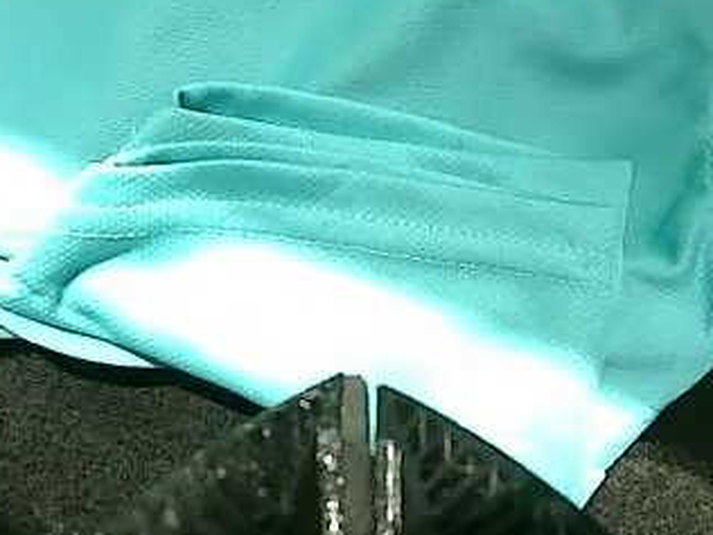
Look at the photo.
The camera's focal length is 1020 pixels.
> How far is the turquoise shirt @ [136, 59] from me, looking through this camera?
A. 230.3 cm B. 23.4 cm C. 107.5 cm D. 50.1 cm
B. 23.4 cm
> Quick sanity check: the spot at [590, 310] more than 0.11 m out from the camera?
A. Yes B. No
A. Yes
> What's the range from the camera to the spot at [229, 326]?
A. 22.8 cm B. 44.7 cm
A. 22.8 cm
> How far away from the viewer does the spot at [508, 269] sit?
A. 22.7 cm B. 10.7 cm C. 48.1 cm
A. 22.7 cm
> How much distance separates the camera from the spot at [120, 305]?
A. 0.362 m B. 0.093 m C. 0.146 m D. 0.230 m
D. 0.230 m
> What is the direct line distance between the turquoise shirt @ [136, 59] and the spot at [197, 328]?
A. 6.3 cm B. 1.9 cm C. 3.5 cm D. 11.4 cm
A. 6.3 cm
